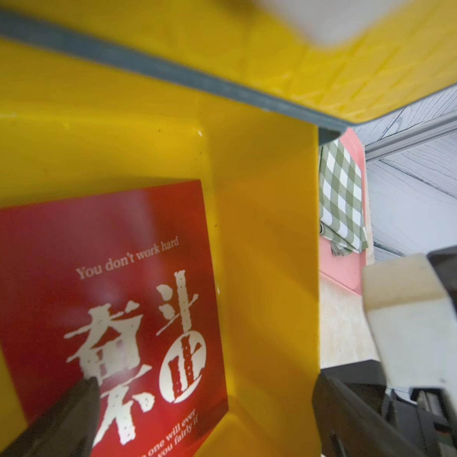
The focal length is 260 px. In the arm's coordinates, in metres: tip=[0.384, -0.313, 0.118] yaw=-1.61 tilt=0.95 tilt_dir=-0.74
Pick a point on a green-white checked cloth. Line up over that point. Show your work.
Green-white checked cloth: at (341, 206)
Going straight down, the gripper lands at: (168, 374)
Gap right in the image ≈ 0.366 m
Gap up in the image ≈ 0.165 m
Image right, in the arm's axes = (cos(yaw), sin(yaw)) = (cos(-1.61), sin(-1.61)) = (-0.039, -0.999)
Image up, in the arm's axes = (-sin(yaw), cos(yaw)) = (0.999, -0.039)
Move = gap right × image right + gap up × image up = 0.366 × (-0.039, -0.999) + 0.165 × (0.999, -0.039) = (0.151, -0.372) m
New position = tip + move = (0.384, -0.313) + (0.151, -0.372) = (0.535, -0.685) m
Length of the move = √(0.151² + (-0.372)²) = 0.401 m
Lined up before moving (within 0.02 m)? 0.401 ≥ 0.02, so no
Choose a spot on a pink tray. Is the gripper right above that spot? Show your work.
Pink tray: at (339, 269)
Going straight down, the gripper lands at: (168, 374)
Gap right in the image ≈ 0.377 m
Gap up in the image ≈ 0.074 m
Image right, in the arm's axes = (cos(yaw), sin(yaw)) = (cos(-1.61), sin(-1.61)) = (-0.039, -0.999)
Image up, in the arm's axes = (-sin(yaw), cos(yaw)) = (0.999, -0.039)
Move = gap right × image right + gap up × image up = 0.377 × (-0.039, -0.999) + 0.074 × (0.999, -0.039) = (0.059, -0.380) m
New position = tip + move = (0.384, -0.313) + (0.059, -0.380) = (0.443, -0.693) m
Length of the move = √(0.059² + (-0.380)²) = 0.385 m
Lined up (within 0.02 m)? 0.385 ≥ 0.02, so no
